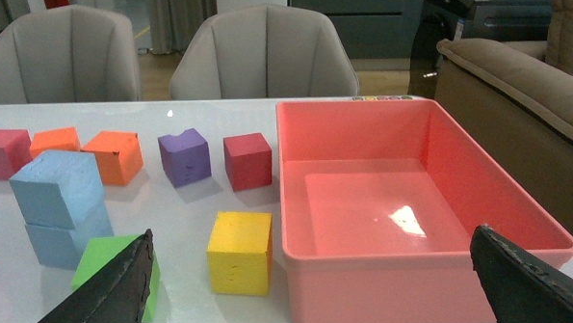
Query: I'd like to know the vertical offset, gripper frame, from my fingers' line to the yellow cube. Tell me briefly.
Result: 200 mm down in the wrist view.
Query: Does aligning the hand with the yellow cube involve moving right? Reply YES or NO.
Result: NO.
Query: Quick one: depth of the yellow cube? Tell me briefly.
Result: I'd estimate 386 mm.
